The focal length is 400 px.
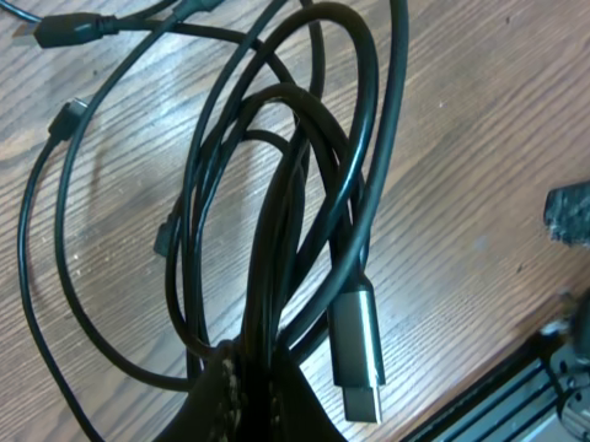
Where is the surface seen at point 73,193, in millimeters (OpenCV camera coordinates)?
(-145, -18, 248)

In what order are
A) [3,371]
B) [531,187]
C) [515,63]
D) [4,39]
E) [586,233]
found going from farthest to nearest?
1. [531,187]
2. [515,63]
3. [3,371]
4. [4,39]
5. [586,233]

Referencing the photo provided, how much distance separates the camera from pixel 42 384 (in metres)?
0.260

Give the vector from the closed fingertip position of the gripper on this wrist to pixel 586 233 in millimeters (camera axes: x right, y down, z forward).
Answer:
(123, -29, 70)

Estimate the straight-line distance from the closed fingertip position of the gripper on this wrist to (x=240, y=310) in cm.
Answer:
20.3

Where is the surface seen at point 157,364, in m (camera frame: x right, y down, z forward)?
(-0.100, 0.104, 0.282)

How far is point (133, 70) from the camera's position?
9.77 inches

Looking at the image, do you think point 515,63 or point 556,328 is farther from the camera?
point 556,328

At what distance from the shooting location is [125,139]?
9.96 inches

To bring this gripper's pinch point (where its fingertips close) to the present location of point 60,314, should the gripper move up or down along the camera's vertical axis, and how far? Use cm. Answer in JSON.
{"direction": "down", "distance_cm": 3.0}

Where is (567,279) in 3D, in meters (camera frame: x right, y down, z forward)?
(0.243, 0.053, 0.377)

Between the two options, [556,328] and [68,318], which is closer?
[68,318]

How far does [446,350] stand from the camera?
0.352 metres

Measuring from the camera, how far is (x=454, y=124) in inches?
12.62

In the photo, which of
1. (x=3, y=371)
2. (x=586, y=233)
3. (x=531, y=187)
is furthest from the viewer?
(x=531, y=187)

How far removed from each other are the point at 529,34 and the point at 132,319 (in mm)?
372

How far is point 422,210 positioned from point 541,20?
0.580 ft

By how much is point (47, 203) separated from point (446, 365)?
33.9 cm

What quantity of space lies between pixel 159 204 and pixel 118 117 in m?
0.062

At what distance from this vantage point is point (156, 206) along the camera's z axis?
26.5 centimetres

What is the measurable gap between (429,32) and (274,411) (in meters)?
0.311

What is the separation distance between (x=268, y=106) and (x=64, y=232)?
161 millimetres

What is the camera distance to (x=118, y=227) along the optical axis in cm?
26.0

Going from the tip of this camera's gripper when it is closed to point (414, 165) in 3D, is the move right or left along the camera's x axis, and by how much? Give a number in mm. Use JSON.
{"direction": "right", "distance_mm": 100}

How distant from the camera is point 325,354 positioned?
12.55 inches

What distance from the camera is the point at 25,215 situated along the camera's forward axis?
0.787 ft

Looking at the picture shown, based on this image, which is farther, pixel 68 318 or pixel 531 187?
pixel 531 187
